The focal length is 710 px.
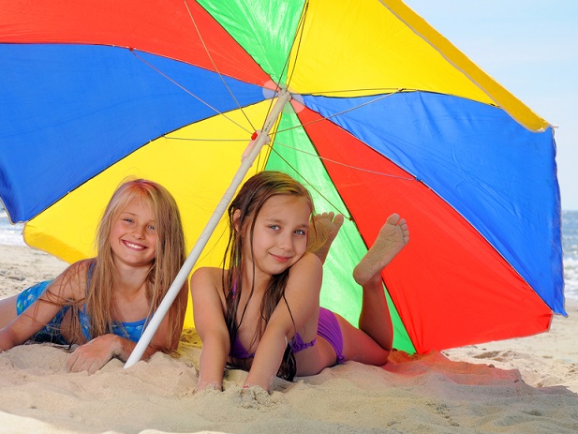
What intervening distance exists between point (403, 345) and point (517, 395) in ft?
3.29

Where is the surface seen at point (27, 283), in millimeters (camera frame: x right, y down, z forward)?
(-2189, 557, 5999)

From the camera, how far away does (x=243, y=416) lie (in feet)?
7.59

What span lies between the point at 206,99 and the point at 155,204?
557mm

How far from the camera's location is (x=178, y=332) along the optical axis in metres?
3.36

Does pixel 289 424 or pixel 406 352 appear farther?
pixel 406 352

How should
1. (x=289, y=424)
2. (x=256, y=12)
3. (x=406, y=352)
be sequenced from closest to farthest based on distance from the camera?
(x=289, y=424) < (x=256, y=12) < (x=406, y=352)

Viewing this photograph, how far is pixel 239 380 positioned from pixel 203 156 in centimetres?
131

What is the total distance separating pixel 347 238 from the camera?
3.86m

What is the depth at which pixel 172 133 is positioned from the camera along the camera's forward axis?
139 inches

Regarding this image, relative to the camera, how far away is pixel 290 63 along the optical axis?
2920 millimetres

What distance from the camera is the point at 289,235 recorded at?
298 centimetres

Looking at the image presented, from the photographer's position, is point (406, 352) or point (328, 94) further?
point (406, 352)

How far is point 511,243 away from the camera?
3212mm

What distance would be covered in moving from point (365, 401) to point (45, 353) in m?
1.41

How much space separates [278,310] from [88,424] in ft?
3.28

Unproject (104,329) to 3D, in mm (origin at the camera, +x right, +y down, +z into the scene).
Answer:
(-862, 525, 3340)

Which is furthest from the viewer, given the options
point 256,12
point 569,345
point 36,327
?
point 569,345

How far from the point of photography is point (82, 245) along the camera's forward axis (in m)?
3.92

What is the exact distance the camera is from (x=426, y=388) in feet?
10.3

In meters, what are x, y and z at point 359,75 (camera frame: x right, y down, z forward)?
(0.28, -0.55, 2.78)

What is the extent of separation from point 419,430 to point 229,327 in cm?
98
